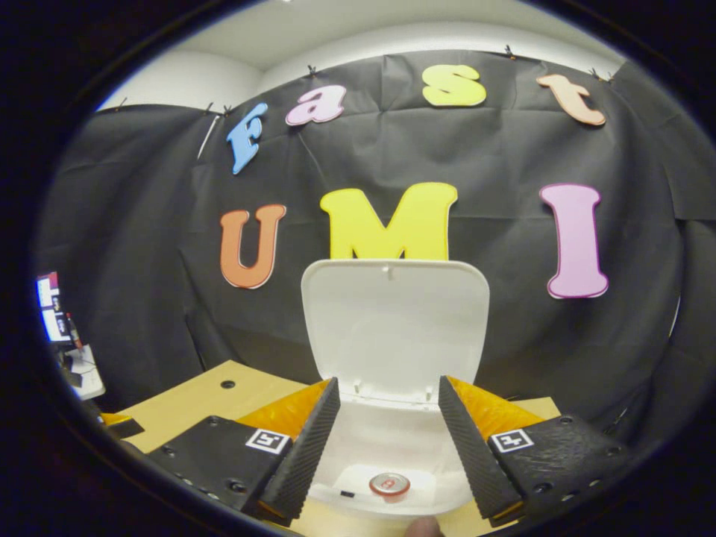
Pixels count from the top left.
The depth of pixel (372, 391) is 26.3 centimetres.
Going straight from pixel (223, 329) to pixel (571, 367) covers 119.0 centimetres.
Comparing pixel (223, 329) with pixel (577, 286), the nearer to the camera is pixel (577, 286).
